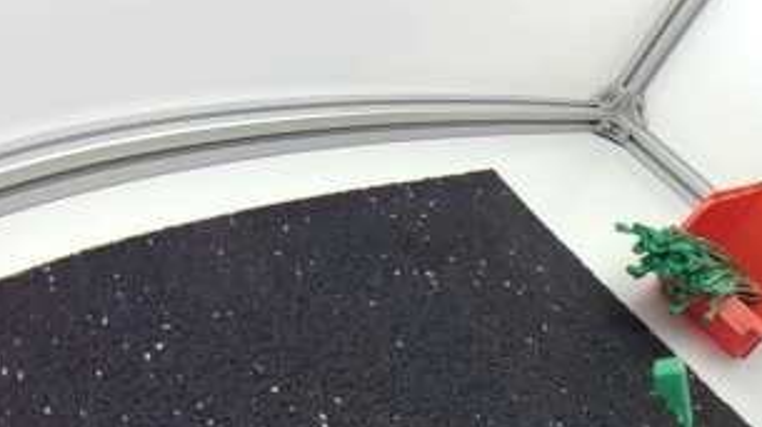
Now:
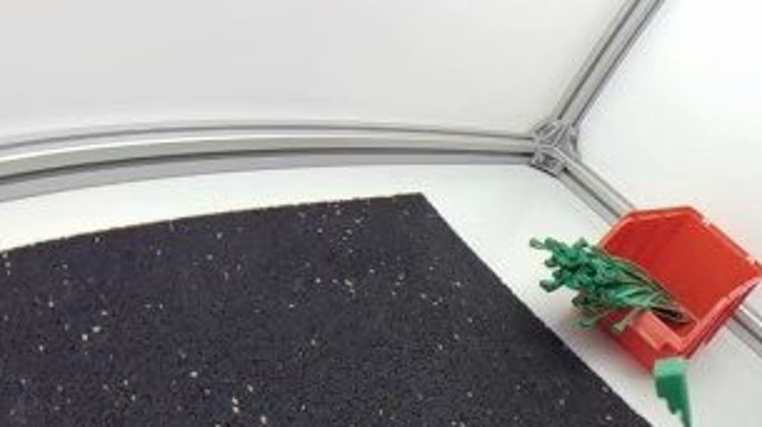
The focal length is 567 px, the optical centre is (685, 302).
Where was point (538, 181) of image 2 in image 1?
[604, 149]
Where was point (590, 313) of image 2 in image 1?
[679, 300]
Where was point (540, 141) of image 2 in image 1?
[606, 108]
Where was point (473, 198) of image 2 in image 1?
[542, 171]
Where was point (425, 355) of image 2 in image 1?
[516, 351]
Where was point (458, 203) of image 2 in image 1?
[529, 178]
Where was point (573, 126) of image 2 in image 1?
[639, 93]
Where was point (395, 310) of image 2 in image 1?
[481, 302]
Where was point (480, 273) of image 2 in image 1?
[561, 256]
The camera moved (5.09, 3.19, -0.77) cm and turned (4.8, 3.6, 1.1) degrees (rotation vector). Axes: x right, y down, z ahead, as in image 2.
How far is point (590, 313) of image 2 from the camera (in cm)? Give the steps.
In image 1: (679, 300)
Lens distortion: small
Corrected for the turn = (679, 300) rotated by (-4.8, -3.6, -1.1) degrees = (644, 348)
Shift in x = 644 − 590 = 54 px
Pixels from centre = 644 − 685 = -41 px
Depth = (focal length × move right − pixels from centre × move ahead) / shift = (567 × 5.09 − (-41) × (-0.77)) / 54 = (2886.03 − 31.57) / 54 = 2854.46 / 54 = 52.9 cm
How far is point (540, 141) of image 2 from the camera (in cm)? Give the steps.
In image 1: (606, 108)
Lens distortion: too large to triangulate
Depth ≈ 88.8 cm
